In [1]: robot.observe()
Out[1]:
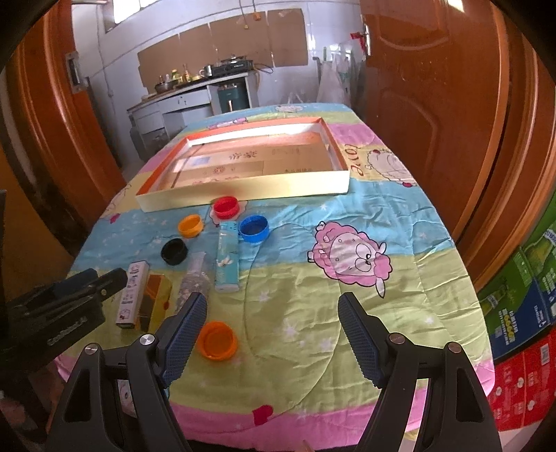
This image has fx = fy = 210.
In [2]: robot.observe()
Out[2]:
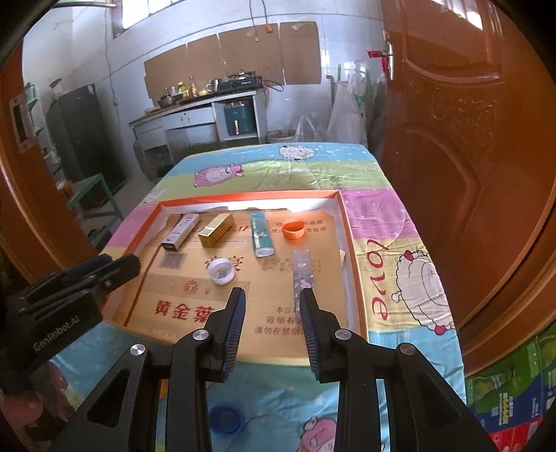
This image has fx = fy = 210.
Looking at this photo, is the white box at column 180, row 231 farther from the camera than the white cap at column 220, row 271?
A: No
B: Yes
B
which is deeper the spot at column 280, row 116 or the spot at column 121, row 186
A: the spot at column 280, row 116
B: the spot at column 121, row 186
B
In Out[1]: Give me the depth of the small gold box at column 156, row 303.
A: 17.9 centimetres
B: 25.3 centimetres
A
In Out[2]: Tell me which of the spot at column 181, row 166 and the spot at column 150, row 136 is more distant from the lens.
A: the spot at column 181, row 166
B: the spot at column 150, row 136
B
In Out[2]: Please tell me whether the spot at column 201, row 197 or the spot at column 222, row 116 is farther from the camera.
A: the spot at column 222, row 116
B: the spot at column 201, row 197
A
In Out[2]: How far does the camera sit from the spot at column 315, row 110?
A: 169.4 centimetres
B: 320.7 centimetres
A
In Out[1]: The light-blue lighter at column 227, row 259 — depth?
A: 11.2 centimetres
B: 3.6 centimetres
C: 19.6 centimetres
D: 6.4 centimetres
C
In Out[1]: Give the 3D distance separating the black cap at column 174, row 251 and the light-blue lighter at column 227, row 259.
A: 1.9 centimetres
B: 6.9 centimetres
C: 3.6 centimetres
B
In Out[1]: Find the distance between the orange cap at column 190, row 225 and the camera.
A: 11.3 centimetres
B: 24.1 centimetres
B
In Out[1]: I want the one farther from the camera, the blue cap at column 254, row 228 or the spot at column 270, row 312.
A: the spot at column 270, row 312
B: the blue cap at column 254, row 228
B
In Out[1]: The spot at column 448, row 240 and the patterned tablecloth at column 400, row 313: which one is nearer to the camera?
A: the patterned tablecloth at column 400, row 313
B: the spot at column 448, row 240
A
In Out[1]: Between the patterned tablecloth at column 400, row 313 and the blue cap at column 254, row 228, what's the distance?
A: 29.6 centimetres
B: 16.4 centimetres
B
